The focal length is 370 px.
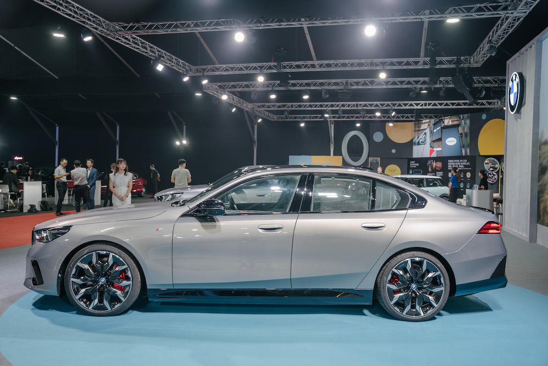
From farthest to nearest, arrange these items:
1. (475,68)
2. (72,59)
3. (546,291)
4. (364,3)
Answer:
(72,59) → (475,68) → (364,3) → (546,291)

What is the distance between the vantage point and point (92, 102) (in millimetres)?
17297

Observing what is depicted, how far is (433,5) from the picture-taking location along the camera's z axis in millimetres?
7035

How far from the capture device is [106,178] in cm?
1867

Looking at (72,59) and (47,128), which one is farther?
(47,128)

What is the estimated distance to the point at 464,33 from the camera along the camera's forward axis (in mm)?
10656

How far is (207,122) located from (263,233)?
19449mm

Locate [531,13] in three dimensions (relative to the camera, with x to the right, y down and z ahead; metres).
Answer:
(6.41, -4.19, 9.27)

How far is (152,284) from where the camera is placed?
3.27 metres

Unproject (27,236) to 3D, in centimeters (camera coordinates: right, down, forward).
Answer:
(-501, 109, 757)

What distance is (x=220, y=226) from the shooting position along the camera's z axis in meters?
3.24

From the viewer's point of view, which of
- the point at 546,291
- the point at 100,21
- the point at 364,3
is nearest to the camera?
the point at 546,291

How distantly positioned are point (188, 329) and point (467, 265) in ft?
8.10

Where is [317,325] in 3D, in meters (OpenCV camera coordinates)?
(0.38, 1.24, 3.25)

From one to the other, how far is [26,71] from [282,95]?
1064 cm

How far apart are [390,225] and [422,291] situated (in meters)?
0.65

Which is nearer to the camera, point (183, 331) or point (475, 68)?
point (183, 331)

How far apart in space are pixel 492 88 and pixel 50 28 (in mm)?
17011

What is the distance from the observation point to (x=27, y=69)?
15.4m

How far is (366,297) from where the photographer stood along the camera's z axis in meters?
3.28

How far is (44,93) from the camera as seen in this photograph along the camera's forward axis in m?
15.3

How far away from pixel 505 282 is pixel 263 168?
96.1 inches
